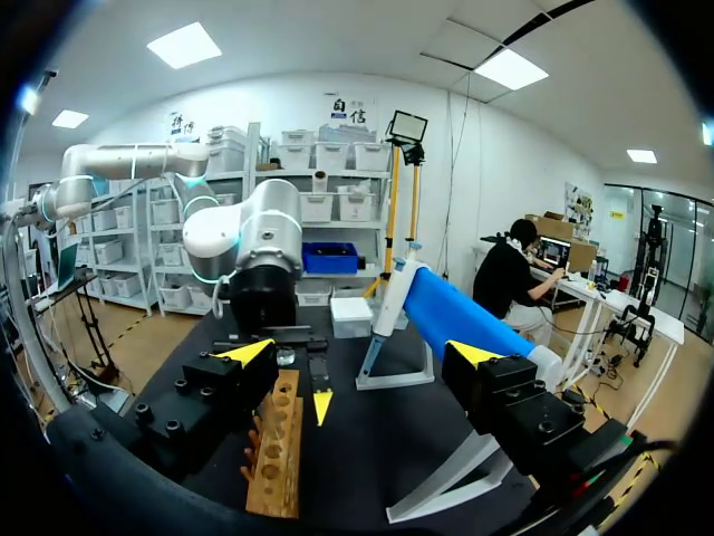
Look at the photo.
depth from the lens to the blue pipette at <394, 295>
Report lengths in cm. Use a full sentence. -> Relative to the camera, the blue pipette at <394, 295> sits at a depth of 33cm.
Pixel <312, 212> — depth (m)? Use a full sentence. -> The depth of pixel <312, 212> is 1.76m.
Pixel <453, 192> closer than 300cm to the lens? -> Yes.
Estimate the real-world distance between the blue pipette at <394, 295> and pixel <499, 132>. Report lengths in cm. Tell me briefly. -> Straight-line distance, the blue pipette at <394, 295> to pixel <499, 132>: 323cm.
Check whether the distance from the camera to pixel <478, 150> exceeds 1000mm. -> Yes.
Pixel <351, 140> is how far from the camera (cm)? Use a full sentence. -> Seen from the camera, pixel <351, 140> lies at a depth of 218cm.
